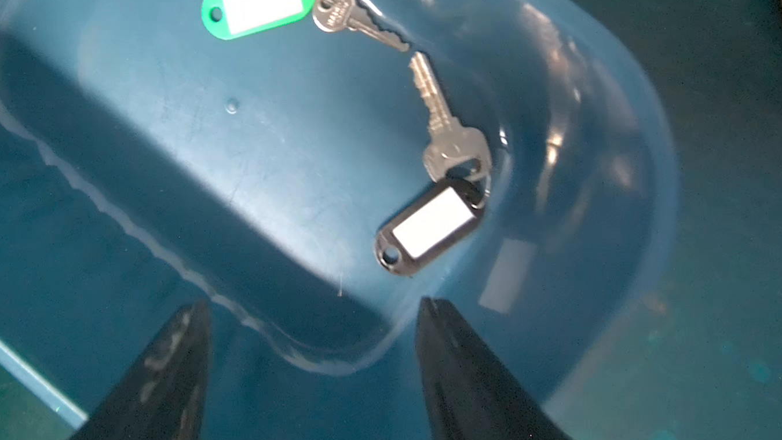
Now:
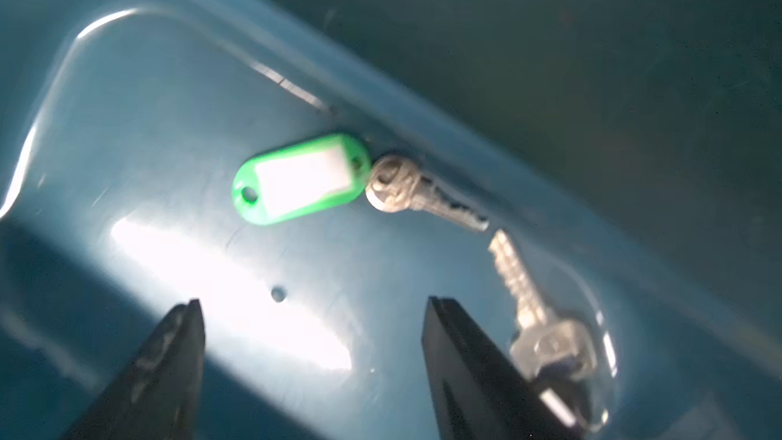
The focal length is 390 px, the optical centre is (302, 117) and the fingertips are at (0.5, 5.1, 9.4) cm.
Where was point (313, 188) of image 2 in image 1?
[268, 10]
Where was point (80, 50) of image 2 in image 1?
out of view
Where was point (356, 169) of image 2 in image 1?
out of view
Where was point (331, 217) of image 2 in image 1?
[281, 34]
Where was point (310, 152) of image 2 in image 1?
out of view
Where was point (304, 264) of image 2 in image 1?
[256, 76]
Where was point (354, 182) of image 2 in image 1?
[301, 6]
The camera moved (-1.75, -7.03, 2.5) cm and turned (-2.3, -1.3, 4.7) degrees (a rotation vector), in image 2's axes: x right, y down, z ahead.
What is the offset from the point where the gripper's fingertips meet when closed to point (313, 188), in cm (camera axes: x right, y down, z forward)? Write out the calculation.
Match in image 1: (268, 10)
Lens distortion: small
With the camera's turn undone = (268, 10) rotated by (2.3, 1.3, -4.7) degrees = (267, -4)
Parallax in y = -4 - 188 = -192 px
Pixels from centre = -4 - 117 = -121 px
Depth = (focal length * move down - pixels from centre * move ahead) / parallax = (390 * (-7.03) - (-121) * 2.5) / (-192) = (-2741.7 - (-302.5)) / (-192) = -2439.2 / (-192) = 12.7 cm
Right of the camera = (x - centre x) * depth / focal length = (313 - 302) * 12.7 / 390 = 0.4 cm
Down from the camera = (y - centre y) * depth / focal length = (188 - 117) * 12.7 / 390 = 2.3 cm
Offset = (right, down, depth) - fingertips = (0.4, 2.3, 12.7) - (0.5, 5.1, 9.4) = (-0.1, -2.8, 3.3) cm
Would closing now pinch that exact spot? no
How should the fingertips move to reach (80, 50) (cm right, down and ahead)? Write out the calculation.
Match in image 1: out of view, so can't triangulate
Depth ≈ 14.2 cm
Right of the camera = (x - centre x) * depth / focal length = (80 - 302) * 14.2 / 390 = -8.1 cm
Down from the camera = (y - centre y) * depth / focal length = (50 - 117) * 14.2 / 390 = -2.4 cm
Offset = (right, down, depth) - fingertips = (-8.1, -2.4, 14.2) - (0.5, 5.1, 9.4) = (-8.6, -7.5, 4.8) cm
Would closing now pinch that exact spot? no
